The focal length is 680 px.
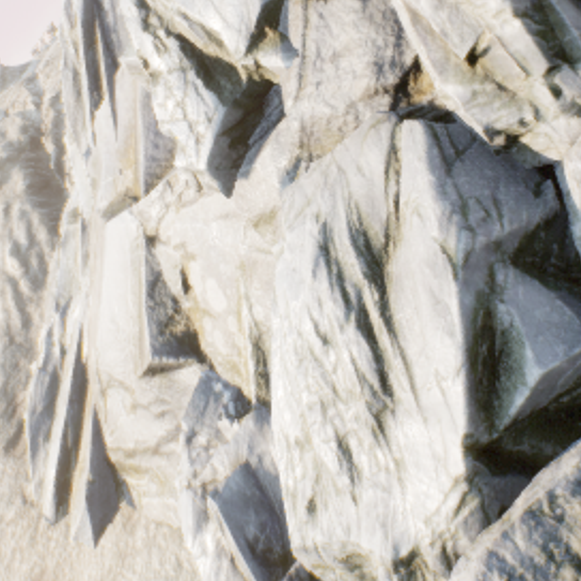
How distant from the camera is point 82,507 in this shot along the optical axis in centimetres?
1877

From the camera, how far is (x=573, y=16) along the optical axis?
706 centimetres

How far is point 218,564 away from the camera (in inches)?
519

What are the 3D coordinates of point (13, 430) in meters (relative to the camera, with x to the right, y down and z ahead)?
(-9.09, 4.33, 23.54)

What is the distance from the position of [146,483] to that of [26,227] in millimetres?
15708

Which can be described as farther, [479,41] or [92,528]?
[92,528]

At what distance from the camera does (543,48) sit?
23.2 feet

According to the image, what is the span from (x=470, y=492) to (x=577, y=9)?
5.26 meters

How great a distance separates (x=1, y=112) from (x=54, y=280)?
26.8m

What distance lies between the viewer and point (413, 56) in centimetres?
936

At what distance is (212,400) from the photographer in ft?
46.4

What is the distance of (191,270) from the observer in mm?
14969

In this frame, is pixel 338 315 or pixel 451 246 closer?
pixel 451 246

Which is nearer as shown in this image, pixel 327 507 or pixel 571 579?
pixel 571 579

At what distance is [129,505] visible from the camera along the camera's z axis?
18.0 metres

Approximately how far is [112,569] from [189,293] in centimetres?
676

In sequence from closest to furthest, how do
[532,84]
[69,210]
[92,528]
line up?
[532,84], [92,528], [69,210]

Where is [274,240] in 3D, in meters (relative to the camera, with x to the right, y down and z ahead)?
(-0.31, -1.01, 12.70)

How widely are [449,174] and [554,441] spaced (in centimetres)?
320

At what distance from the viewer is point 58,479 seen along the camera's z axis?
20.1 m

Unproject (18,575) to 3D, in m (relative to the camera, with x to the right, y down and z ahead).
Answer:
(-7.19, 7.21, 19.63)

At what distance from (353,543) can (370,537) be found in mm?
426

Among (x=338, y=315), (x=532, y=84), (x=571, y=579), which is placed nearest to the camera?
(x=571, y=579)
